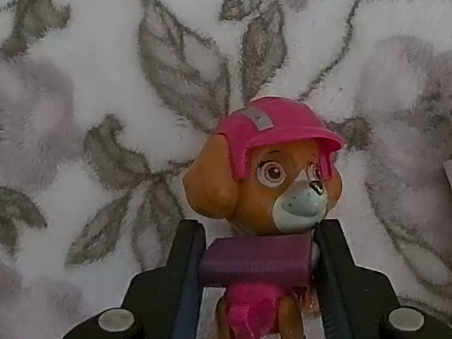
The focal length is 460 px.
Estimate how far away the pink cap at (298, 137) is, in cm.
11.6
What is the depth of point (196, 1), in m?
0.164
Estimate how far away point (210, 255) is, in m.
0.103
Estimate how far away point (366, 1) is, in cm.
16.6
